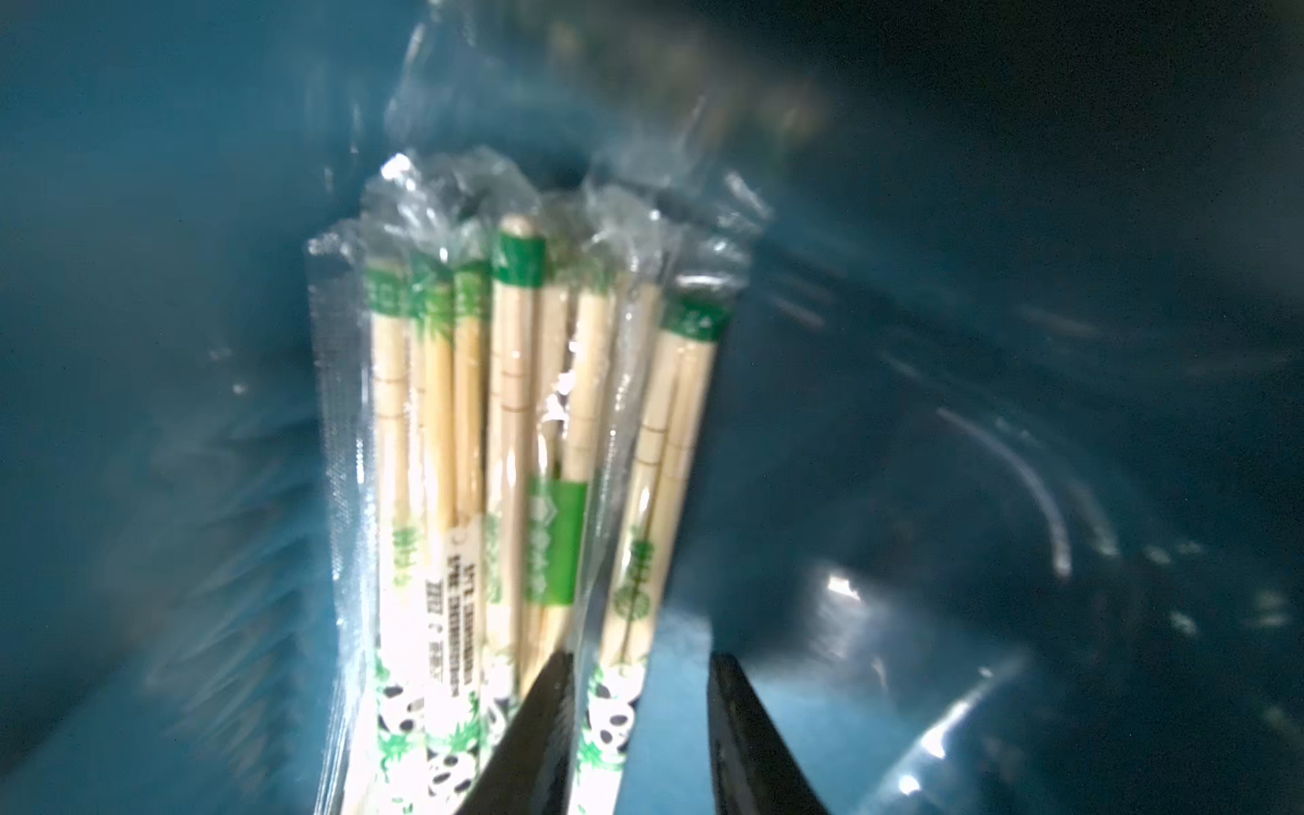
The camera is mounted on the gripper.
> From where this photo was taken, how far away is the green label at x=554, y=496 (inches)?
about 3.3 in
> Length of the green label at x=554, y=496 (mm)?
about 25 mm
